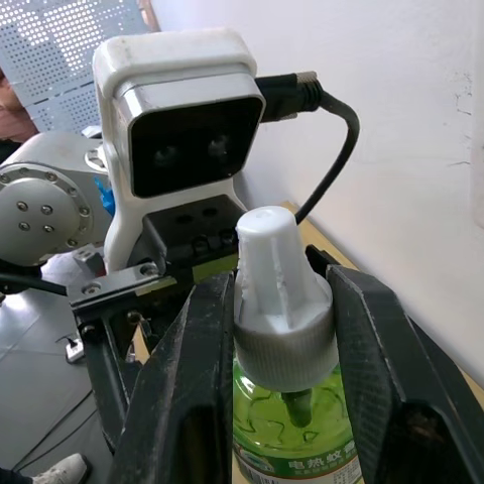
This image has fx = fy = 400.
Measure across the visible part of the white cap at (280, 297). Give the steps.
Actual span: about 4.4 cm
Edge pixels: (272, 207), (290, 392)
Span in the image = sqrt((290 - 272)^2 + (392 - 207)^2) = 186 px
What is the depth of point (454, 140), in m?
0.293
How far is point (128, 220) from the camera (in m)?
0.151
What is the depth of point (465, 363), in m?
0.394
